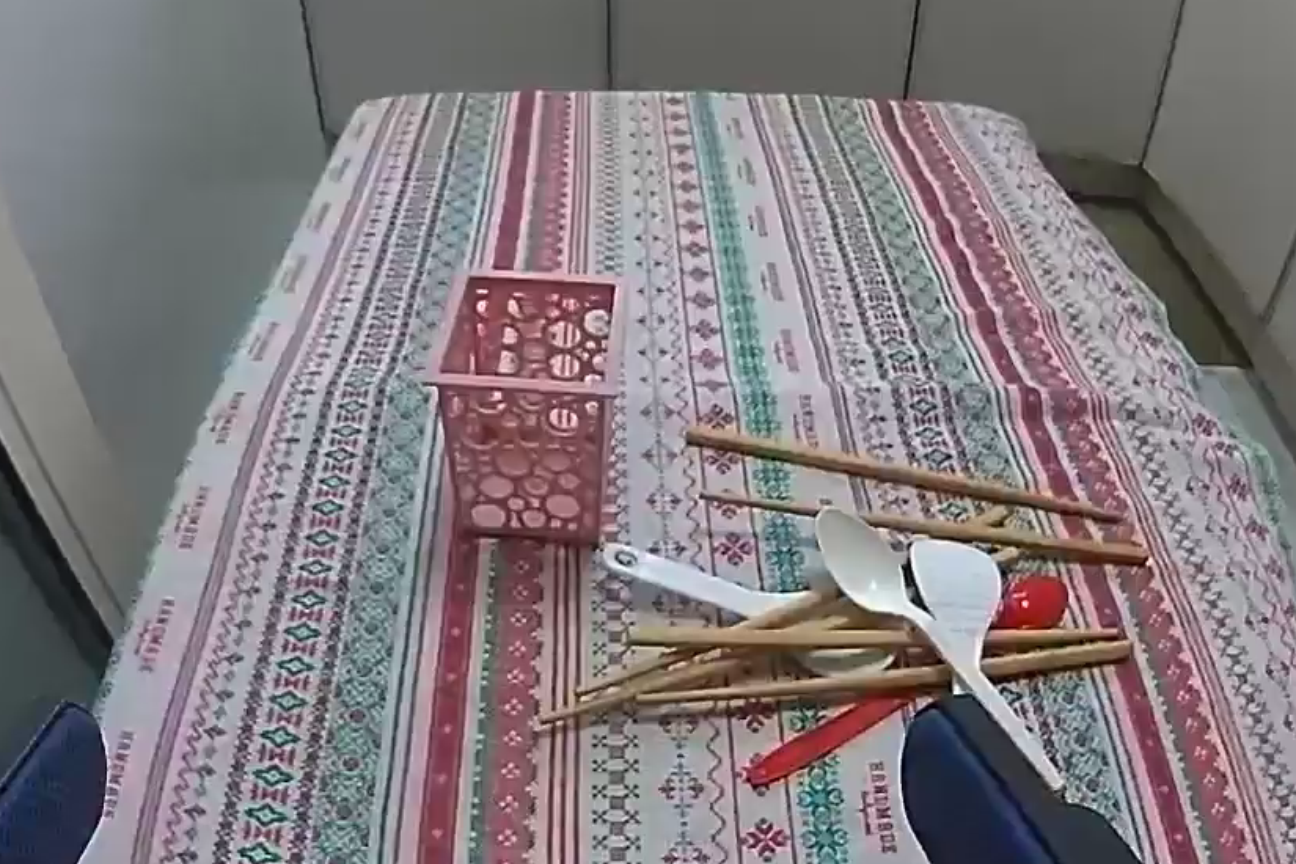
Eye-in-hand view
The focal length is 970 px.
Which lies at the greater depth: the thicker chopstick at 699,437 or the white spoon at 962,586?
The thicker chopstick
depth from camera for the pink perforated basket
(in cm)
Approximately 41.4 centimeters
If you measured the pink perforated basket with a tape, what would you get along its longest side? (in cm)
Approximately 12.1 centimeters
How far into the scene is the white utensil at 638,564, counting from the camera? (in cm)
Approximately 42.4 centimeters
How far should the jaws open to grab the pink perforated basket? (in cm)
Approximately 7.0 centimeters
